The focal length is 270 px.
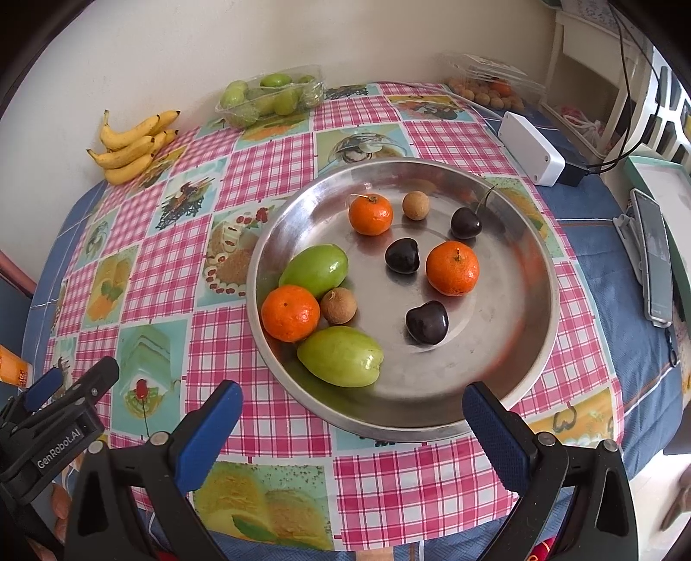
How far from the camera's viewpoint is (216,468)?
0.16 meters

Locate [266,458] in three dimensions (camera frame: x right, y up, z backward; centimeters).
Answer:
(-6.0, -10.9, -16.0)

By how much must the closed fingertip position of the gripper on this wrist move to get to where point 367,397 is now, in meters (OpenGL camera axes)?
(0.010, -0.025, -0.040)

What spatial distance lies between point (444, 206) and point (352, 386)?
182 mm

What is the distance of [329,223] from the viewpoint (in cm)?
23.4

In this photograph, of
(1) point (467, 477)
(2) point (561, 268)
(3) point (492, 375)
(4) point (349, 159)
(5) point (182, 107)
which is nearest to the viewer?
(1) point (467, 477)

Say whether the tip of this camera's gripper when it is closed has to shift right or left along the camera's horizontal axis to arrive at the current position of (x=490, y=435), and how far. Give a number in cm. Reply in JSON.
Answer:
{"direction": "right", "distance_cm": 4.9}

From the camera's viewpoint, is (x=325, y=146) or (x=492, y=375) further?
(x=325, y=146)

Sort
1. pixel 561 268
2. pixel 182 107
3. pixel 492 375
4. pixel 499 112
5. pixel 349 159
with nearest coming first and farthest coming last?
pixel 492 375 → pixel 561 268 → pixel 349 159 → pixel 499 112 → pixel 182 107

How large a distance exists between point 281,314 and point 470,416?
0.12 meters

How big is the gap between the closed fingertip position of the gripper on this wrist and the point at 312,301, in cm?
5.8

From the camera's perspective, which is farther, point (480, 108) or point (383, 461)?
point (480, 108)

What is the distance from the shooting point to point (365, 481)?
147 mm

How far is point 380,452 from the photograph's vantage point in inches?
6.10

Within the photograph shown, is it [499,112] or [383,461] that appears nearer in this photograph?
[383,461]

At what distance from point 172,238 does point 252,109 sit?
0.795 ft

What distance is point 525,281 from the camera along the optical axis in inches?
7.11

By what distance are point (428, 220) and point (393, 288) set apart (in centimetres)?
7.7

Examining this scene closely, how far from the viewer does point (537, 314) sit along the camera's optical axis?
161 millimetres

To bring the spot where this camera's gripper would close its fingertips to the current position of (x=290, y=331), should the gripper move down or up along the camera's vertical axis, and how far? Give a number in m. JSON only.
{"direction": "up", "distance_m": 0.020}

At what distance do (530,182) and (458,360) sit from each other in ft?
0.80

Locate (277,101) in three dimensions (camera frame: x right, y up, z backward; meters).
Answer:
(-0.115, 0.322, -0.319)

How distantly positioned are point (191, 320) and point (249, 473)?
144 mm

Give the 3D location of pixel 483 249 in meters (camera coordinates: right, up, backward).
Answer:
(0.117, 0.048, -0.208)

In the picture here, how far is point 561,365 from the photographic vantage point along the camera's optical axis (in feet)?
0.53

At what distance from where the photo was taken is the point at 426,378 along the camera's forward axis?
175 mm

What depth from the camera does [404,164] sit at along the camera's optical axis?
221 millimetres
